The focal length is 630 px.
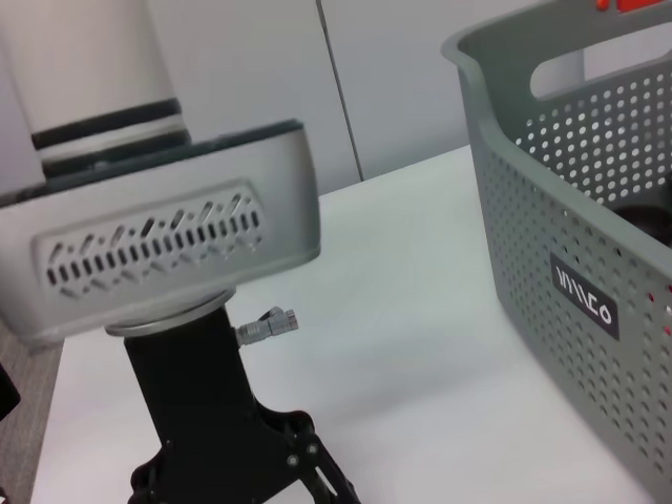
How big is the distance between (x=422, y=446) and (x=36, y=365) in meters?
1.740

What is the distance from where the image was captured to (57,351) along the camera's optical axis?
1872 mm

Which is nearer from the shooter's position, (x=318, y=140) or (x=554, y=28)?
(x=554, y=28)

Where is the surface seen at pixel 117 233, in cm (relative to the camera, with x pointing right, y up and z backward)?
(-6.7, 0.7, -19.1)

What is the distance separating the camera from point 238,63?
0.628m

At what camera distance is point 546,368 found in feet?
1.265

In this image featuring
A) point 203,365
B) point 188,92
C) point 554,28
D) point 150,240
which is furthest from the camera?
point 188,92

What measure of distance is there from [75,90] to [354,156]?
51.4cm

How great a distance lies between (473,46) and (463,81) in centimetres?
5.1

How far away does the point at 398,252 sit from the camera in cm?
55.1

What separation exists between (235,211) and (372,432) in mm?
234

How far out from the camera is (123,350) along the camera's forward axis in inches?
20.99

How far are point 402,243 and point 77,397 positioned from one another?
292 millimetres

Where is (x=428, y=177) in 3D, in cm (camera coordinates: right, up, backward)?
(8.9, 8.0, -65.4)

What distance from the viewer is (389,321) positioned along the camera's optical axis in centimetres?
47.6

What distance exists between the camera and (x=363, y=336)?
18.47 inches

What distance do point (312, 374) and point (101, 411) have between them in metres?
0.162

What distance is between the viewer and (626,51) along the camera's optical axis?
25.77 inches

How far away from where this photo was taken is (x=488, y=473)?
0.347 m

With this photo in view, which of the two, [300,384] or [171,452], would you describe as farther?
[300,384]

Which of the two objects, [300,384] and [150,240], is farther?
[300,384]

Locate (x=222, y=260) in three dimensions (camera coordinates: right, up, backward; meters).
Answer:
(-0.038, -0.002, -0.202)

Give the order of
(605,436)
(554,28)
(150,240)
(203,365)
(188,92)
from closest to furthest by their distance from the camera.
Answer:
(150,240), (203,365), (605,436), (554,28), (188,92)
